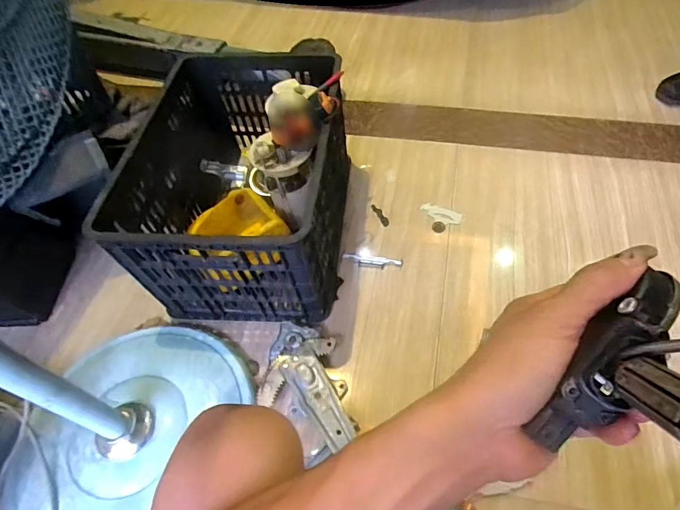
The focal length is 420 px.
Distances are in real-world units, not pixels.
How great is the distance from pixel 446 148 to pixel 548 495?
76.3 centimetres

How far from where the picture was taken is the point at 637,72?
1.120 m

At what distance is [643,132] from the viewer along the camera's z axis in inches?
39.78

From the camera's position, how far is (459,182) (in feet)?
3.236

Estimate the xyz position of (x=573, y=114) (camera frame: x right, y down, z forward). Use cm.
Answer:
(62.1, -37.5, 107.5)

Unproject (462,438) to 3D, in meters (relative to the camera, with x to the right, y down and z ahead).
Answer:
(0.061, 0.091, 0.206)

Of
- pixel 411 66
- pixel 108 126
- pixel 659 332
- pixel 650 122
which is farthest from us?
pixel 411 66

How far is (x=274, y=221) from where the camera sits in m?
0.810

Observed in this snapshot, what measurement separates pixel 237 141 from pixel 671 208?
100.7 cm

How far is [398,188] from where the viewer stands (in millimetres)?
987

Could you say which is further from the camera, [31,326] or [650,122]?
[650,122]

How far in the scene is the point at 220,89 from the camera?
938 millimetres

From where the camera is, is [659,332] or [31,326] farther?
[31,326]

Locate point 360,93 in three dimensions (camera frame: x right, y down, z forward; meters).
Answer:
(0.062, -0.461, 1.211)

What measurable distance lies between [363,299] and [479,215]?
0.330m

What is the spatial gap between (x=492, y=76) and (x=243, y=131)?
723 millimetres

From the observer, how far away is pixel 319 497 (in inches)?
8.66

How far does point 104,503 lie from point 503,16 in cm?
160.7

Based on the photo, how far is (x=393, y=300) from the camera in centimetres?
84.1

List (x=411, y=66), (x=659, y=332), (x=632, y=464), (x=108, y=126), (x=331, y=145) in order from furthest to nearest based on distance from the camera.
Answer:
(x=411, y=66), (x=108, y=126), (x=331, y=145), (x=632, y=464), (x=659, y=332)

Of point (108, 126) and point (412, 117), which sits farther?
point (412, 117)

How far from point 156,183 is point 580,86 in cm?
110.4

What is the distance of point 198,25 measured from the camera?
60.11 inches
